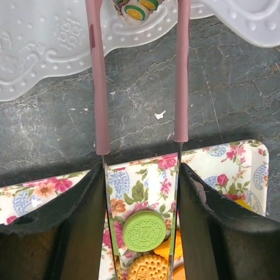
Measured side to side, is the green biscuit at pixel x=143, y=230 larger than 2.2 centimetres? Yes
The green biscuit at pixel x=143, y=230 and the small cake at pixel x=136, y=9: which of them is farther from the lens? The green biscuit
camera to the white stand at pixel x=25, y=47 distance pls About 18.0 centimetres
